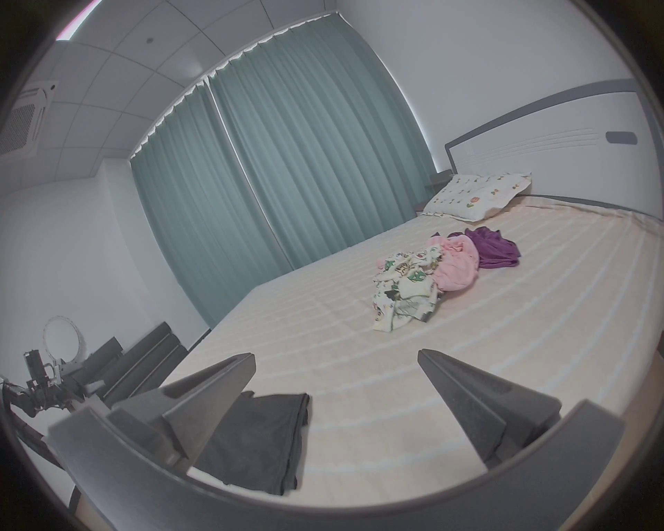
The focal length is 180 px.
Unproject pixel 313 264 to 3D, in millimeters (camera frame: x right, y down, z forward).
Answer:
(-138, -9, 1386)

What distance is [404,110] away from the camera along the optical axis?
50.47 inches

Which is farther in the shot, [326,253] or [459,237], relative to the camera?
[326,253]

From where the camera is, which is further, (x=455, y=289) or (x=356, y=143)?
(x=356, y=143)

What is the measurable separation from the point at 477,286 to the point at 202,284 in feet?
8.604

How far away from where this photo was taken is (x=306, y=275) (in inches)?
46.55

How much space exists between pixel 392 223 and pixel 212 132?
6.970ft

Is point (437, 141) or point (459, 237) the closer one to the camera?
point (459, 237)

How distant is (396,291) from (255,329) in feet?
2.011

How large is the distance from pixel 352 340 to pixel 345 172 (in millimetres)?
1519

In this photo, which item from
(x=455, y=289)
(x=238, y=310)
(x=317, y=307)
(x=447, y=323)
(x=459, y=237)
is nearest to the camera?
(x=447, y=323)

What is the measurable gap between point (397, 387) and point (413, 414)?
5.8 centimetres

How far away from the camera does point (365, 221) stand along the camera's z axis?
5.487ft

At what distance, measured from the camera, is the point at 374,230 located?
5.557 feet

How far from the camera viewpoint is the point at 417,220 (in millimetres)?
1192

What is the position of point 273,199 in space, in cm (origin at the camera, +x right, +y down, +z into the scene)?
(-56.7, -65.2, 164.0)

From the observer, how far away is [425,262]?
0.458 m

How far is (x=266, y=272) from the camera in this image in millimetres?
1904

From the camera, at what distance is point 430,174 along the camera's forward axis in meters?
1.492

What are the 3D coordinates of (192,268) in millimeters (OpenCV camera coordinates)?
(-1786, 33, 1939)

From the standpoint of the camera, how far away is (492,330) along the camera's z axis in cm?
25.5

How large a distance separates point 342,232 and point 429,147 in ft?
3.847

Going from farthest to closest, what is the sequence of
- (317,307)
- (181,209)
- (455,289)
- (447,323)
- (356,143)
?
(181,209) > (356,143) > (317,307) > (455,289) > (447,323)
